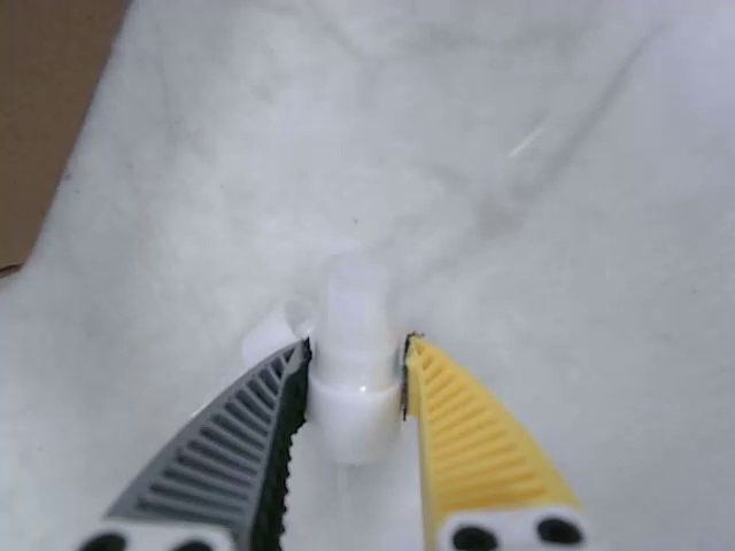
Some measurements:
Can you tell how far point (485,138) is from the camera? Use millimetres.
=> Roughly 134mm.
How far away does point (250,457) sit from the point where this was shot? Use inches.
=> Estimated at 3.6in.
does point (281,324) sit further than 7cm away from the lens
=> Yep
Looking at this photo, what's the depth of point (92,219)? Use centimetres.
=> About 15.8cm from the camera.
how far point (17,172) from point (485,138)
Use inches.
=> Looks like 4.9in.
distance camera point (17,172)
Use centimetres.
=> Point (17,172) sits about 13.9cm away.
